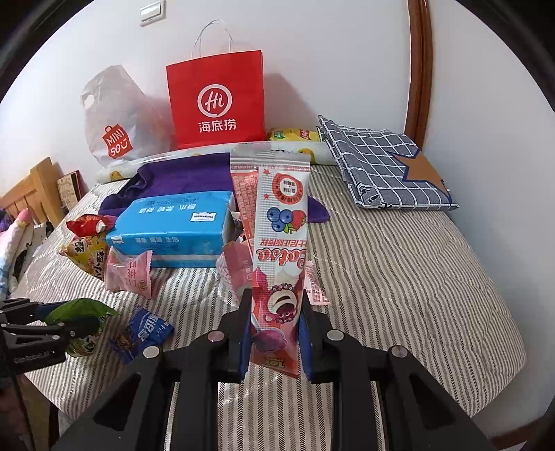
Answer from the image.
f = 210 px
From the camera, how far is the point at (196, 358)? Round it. 0.06m
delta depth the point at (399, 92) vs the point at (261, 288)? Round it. 0.37m
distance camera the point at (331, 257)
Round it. 0.25m
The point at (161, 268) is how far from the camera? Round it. 0.24m
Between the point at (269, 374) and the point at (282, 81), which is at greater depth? The point at (282, 81)
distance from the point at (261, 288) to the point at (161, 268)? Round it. 0.20m
